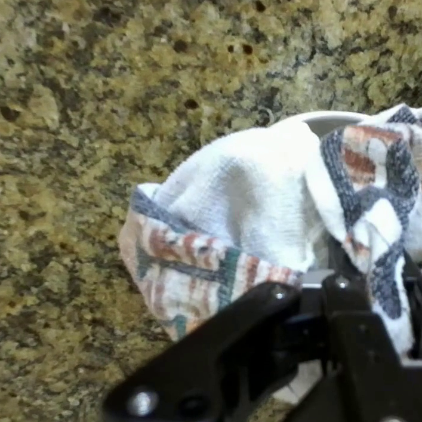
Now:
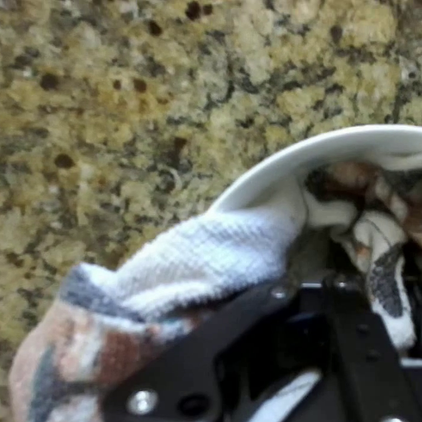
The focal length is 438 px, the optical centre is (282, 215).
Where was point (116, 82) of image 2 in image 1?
[230, 46]
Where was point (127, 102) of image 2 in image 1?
[237, 62]
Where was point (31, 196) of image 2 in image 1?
[168, 128]
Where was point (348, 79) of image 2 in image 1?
[397, 45]
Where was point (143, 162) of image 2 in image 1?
[248, 104]
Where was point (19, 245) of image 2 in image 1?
[160, 161]
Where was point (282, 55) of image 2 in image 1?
[351, 28]
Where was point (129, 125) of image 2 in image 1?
[238, 78]
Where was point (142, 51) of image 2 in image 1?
[250, 24]
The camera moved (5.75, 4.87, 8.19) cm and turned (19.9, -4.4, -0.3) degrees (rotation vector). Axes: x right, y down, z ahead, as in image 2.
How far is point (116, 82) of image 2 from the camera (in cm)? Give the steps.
Match in image 1: (230, 46)
Lens distortion: small
Corrected for the turn = (230, 46) rotated by (-19.9, 4.4, 0.3) degrees = (267, 206)
Disparity in x = 267 − 116 = 151 px
Pixels from centre = 267 − 282 = -15 px
Depth = (focal length × move right − pixels from centre × move ahead) / disparity = (438 × 5.75 − (-15) × 8.19) / 151 = (2518.5 − (-122.85)) / 151 = 2641.35 / 151 = 17.5 cm
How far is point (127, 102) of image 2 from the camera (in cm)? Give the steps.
Match in image 1: (237, 62)
Lens distortion: small
Corrected for the turn = (237, 62) rotated by (-19.9, 4.4, 0.3) degrees = (273, 220)
Disparity in x = 273 − 127 = 146 px
Pixels from centre = 273 − 282 = -9 px
Depth = (focal length × move right − pixels from centre × move ahead) / disparity = (438 × 5.75 − (-9) × 8.19) / 146 = (2518.5 − (-73.71)) / 146 = 2592.21 / 146 = 17.8 cm
